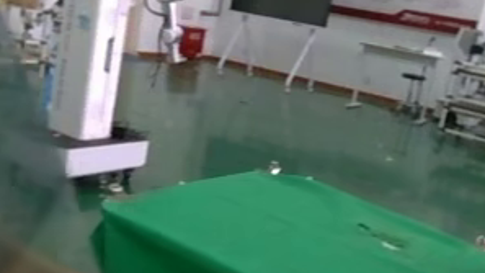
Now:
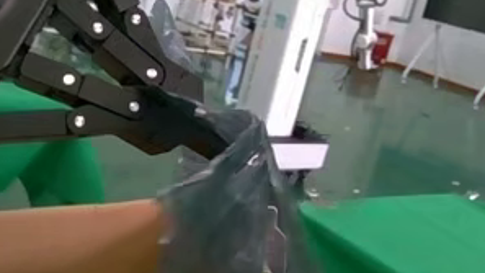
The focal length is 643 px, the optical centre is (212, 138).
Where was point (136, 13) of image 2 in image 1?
out of view
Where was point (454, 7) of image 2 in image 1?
out of view
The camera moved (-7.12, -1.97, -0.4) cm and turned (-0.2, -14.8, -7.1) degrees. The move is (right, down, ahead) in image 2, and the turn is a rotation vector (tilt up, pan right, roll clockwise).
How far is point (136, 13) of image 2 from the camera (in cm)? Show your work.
Match in image 1: out of view, so can't triangulate
Estimated depth: about 25.3 cm
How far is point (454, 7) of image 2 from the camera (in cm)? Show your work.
Match in image 1: out of view, so can't triangulate
Estimated depth: about 726.4 cm
